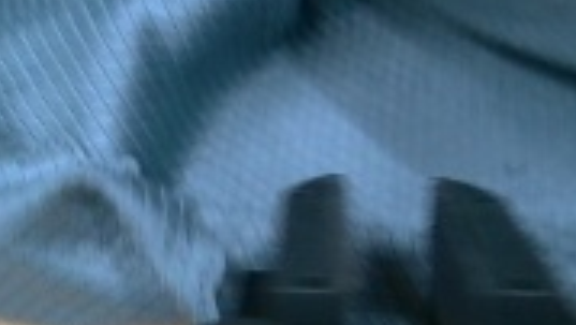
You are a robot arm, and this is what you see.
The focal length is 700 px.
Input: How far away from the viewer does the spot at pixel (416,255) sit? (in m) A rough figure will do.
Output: Around 0.11 meters
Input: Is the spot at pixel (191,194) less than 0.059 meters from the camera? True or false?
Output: False
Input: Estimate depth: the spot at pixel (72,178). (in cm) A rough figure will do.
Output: Around 11 centimeters
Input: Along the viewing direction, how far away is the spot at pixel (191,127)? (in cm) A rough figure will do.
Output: Around 13 centimeters
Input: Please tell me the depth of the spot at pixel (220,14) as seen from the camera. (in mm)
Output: Around 133 millimeters
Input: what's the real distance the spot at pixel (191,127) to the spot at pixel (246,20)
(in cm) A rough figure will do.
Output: Around 2 centimeters
